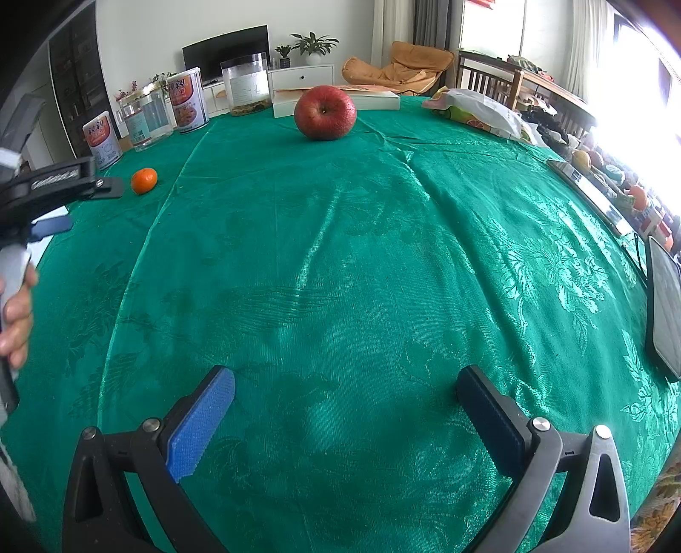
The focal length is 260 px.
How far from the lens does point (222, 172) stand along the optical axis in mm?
227

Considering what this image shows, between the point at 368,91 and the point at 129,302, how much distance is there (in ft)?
1.433

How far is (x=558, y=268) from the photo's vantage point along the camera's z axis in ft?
0.495

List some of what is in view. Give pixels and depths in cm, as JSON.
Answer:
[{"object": "big red apple", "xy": [325, 112], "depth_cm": 22.6}]

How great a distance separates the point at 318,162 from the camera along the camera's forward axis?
0.226 metres

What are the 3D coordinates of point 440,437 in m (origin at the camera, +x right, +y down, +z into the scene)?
(0.041, 0.062, 0.095)

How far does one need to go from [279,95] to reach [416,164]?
30.4 cm

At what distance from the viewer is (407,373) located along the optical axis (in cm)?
11.3

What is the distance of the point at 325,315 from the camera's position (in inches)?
5.16

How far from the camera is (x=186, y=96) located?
28.9cm

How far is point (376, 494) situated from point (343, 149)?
281 millimetres

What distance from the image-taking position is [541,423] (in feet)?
0.197

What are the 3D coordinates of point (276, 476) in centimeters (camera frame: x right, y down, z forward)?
(-2.8, 7.5, 8.6)

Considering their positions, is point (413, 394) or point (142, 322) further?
point (142, 322)

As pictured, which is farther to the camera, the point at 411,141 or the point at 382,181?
the point at 411,141

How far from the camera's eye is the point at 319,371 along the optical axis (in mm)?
114

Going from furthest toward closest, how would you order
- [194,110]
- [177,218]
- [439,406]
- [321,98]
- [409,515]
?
[194,110], [321,98], [177,218], [439,406], [409,515]

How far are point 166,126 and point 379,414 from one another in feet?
1.872
